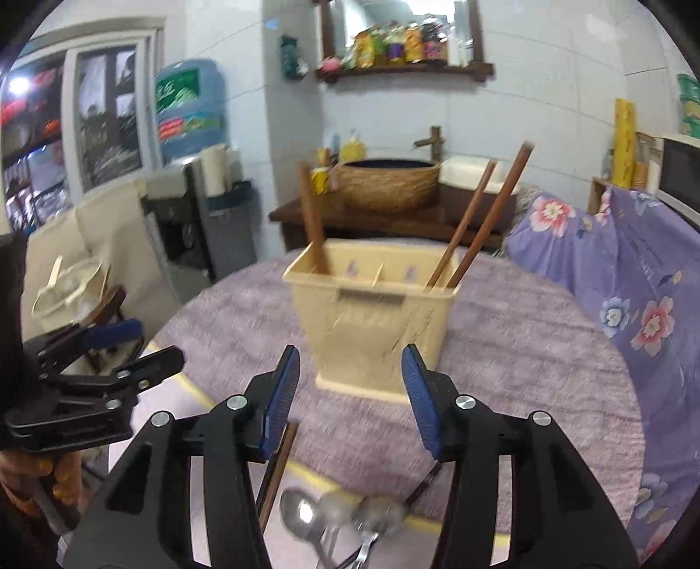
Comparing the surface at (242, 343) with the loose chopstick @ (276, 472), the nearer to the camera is the loose chopstick @ (276, 472).
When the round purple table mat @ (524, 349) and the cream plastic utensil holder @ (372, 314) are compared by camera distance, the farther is the round purple table mat.
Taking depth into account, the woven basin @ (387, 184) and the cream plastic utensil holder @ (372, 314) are 64.1 cm apart.
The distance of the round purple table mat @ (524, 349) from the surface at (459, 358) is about 10.5 cm.
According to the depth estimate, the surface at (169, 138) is 71.0 cm from the camera.
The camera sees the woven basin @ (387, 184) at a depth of 76.6 cm.
